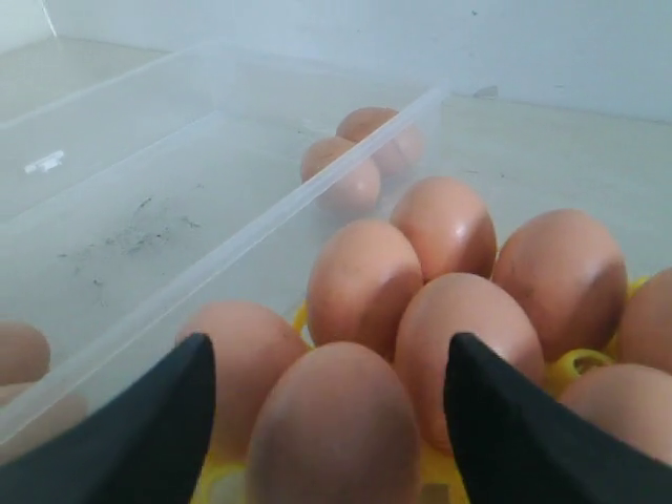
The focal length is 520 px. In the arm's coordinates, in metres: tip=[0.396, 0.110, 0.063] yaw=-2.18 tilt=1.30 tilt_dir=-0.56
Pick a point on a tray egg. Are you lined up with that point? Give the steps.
Tray egg: pixel (333, 421)
Where the gripper would land if lowered straight down: (332, 368)
Offset right in the picture ≈ 0.000 m
Offset up in the picture ≈ -0.014 m
Picture right, in the arm's axes = (cos(yaw), sin(yaw)) = (cos(-2.18), sin(-2.18)) = (-0.572, -0.820)
Picture up, in the arm's axes = (-sin(yaw), cos(yaw)) = (0.820, -0.572)
Move = offset right * picture right + offset up * picture up = 0.000 * (-0.572, -0.820) + (-0.014) * (0.820, -0.572) = (-0.011, 0.008) m
Target = tip + move = (0.396, 0.110) + (-0.011, 0.008) = (0.385, 0.118) m
Distance to move = sqrt((-0.011)^2 + 0.008^2) = 0.014 m
Lined up (within 0.02 m)? 0.014 < 0.02, so yes
